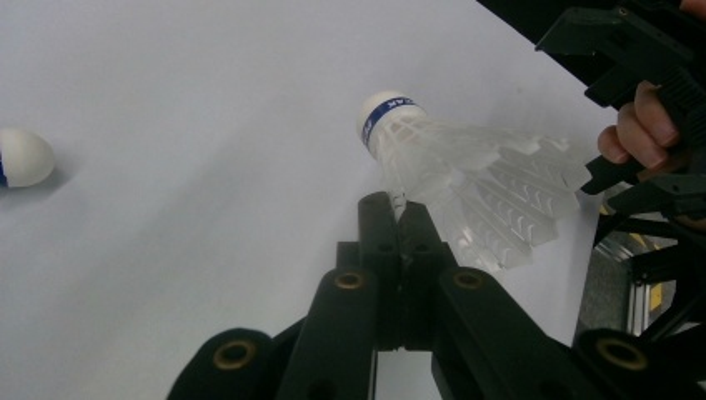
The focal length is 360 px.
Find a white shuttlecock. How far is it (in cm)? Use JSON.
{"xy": [25, 150], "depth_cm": 15.4}
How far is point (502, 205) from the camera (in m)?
0.116
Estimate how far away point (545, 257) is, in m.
0.258
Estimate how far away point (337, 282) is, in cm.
7.2
